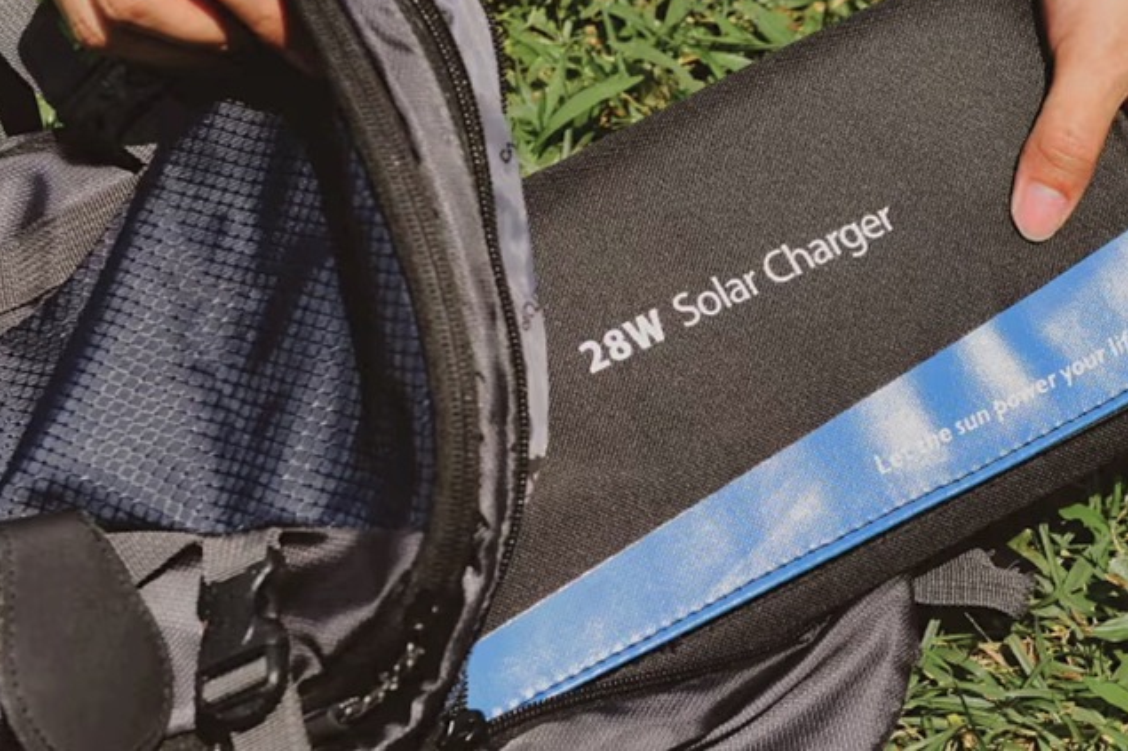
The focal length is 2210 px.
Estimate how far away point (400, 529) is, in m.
0.671
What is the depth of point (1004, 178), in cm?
76.7
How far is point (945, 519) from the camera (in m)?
0.779
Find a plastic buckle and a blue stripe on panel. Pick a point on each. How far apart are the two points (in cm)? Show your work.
Plastic buckle: pixel (242, 650), depth: about 67.5 cm
Blue stripe on panel: pixel (889, 455), depth: about 76.2 cm
Difference across the image: about 21.6 cm
Depth difference = 76.2 - 67.5 = 8.7 cm
Distance = sqrt(difference across the image^2 + depth difference^2) = sqrt(21.6^2 + 8.7^2) = 23.3 cm
